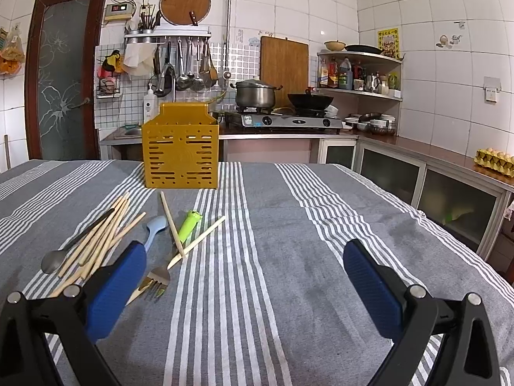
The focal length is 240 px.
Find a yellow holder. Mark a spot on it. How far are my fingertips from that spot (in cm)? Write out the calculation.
Where the fingertips would meet: at (245, 237), depth ≈ 12.9 cm
Yellow holder: at (181, 139), depth ≈ 44.7 cm
Ahead = object depth - fingertip depth = 44.7 - 12.9 = 31.8 cm
Right of the fingertips ≈ -12.1 cm
Down from the fingertips ≈ -9.7 cm
Straight-line distance = sqrt(ahead^2 + right^2 + down^2) = sqrt(31.8^2 + (-12.1)^2 + (-9.7)^2) = 35.4 cm
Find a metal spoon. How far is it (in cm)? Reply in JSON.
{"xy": [52, 262], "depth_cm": 20.1}
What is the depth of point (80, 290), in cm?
6.2
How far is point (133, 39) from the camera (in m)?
1.27
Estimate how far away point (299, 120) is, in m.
1.37
